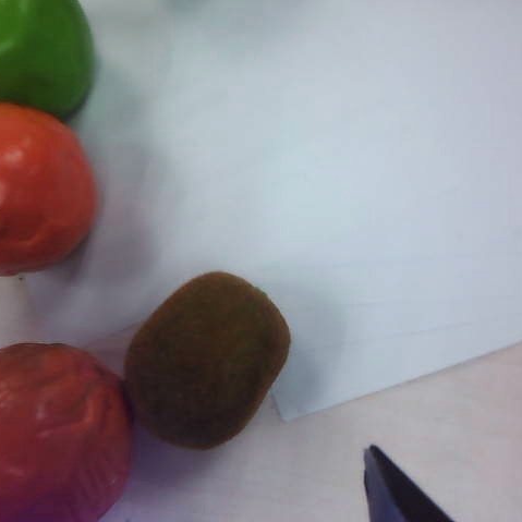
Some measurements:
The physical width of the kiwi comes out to 69mm.
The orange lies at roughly 170mm from the camera.
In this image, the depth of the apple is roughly 216mm.
